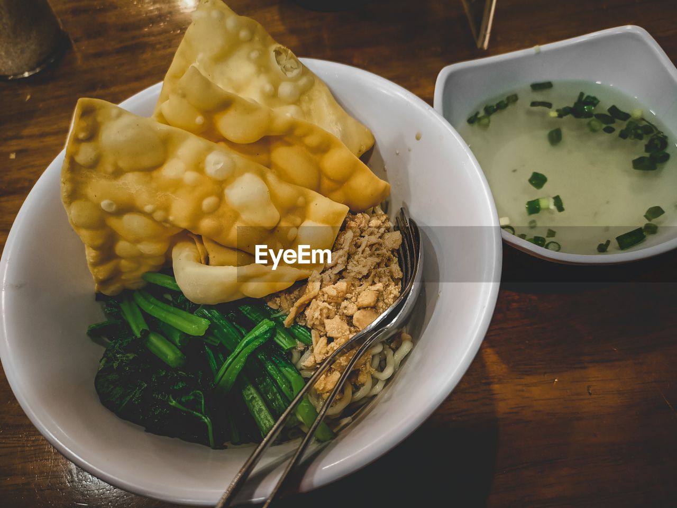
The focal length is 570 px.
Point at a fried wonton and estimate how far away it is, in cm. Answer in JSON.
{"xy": [174, 196], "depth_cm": 20.7}
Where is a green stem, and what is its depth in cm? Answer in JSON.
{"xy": [171, 314], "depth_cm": 22.9}
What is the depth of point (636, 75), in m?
0.309
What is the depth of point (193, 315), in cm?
22.7
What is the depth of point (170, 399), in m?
0.217
